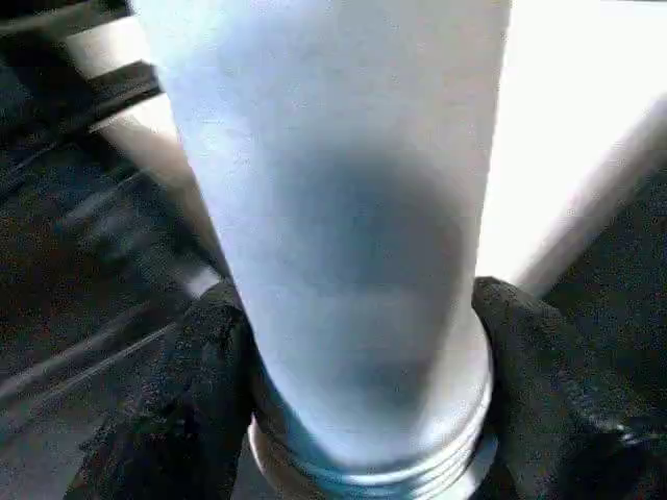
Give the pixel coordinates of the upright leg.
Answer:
(334, 208)

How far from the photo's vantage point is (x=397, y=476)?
3.02 inches
